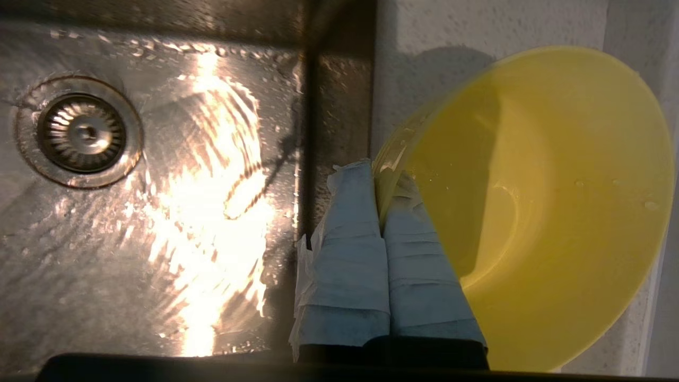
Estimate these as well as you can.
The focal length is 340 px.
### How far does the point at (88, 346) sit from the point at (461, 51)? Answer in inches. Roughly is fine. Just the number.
20

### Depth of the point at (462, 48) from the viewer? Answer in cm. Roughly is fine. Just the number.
23

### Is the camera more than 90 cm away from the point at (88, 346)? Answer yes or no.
No.

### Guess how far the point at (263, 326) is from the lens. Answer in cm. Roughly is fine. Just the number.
46

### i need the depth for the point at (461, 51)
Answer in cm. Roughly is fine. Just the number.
23

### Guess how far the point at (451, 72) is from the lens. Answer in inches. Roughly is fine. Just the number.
9

